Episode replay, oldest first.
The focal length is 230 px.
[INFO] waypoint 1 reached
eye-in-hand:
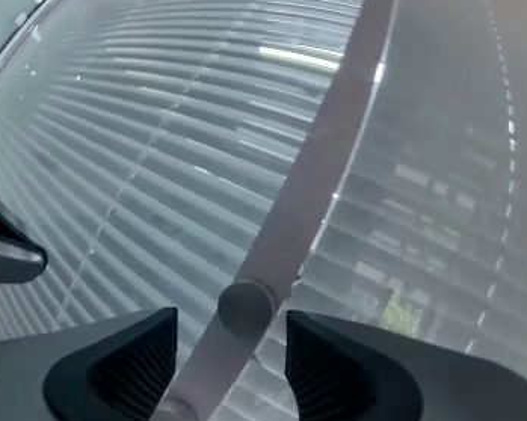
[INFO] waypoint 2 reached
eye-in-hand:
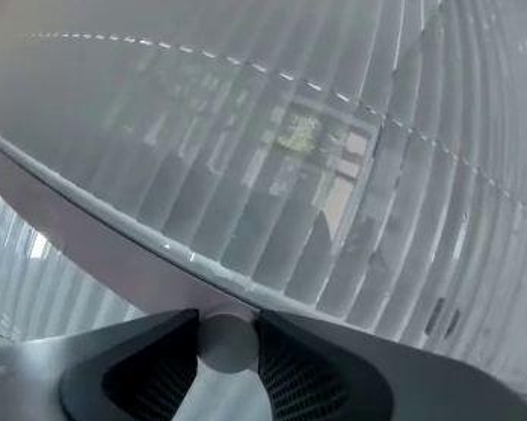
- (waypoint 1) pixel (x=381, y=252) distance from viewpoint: 5.5 inches
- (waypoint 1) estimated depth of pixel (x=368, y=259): 5.5 inches
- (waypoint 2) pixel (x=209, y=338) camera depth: 3.9 inches
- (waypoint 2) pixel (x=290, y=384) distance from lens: 3.0 inches
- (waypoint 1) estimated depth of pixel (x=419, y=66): 6.3 inches
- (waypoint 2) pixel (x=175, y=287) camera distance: 4.2 inches
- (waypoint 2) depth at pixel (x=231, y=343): 3.9 inches
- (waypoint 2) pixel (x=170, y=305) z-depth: 4.1 inches
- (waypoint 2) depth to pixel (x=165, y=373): 2.8 inches
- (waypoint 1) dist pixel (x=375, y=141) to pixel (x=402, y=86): 2.3 inches
